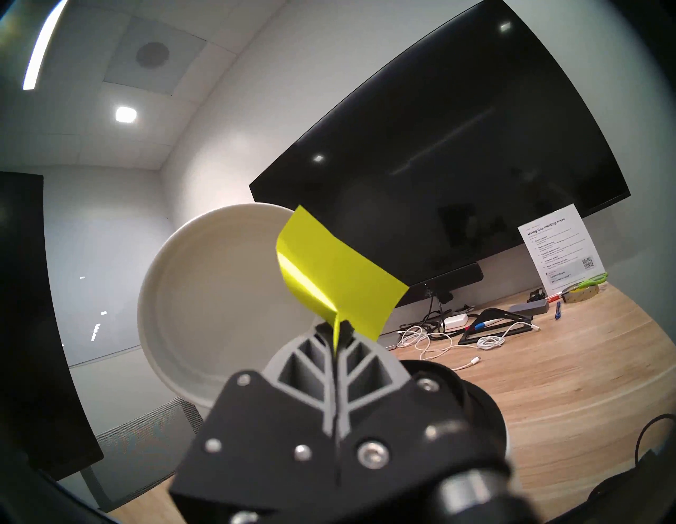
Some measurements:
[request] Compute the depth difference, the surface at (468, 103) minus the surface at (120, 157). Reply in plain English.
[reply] Just about -1296 mm.
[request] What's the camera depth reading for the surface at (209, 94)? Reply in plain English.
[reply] 2035 mm or so.
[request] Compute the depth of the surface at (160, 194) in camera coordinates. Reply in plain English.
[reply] Approximately 2626 mm.
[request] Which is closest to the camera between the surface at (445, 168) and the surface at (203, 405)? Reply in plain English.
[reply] Looks like the surface at (203, 405).
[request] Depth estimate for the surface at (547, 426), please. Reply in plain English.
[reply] Roughly 318 mm.
